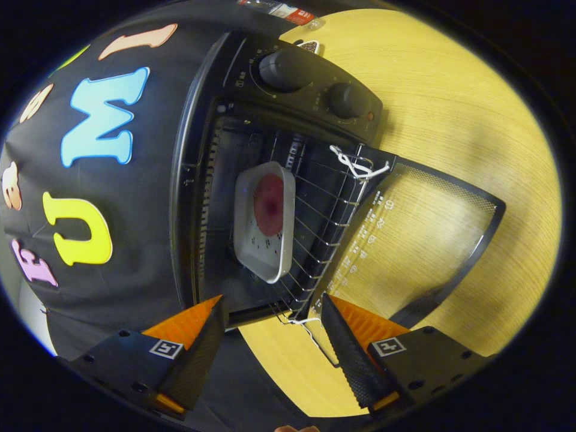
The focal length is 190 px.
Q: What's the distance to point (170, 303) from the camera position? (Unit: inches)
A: Point (170, 303) sits about 24.3 in away.
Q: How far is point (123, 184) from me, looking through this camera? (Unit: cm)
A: Looks like 41.5 cm.
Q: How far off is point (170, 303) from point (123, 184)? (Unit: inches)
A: That's roughly 22.6 in.
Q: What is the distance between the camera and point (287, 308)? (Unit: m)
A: 0.242 m.
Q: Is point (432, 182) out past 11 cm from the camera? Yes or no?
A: Yes
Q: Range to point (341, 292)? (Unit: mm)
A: Depth: 230 mm.
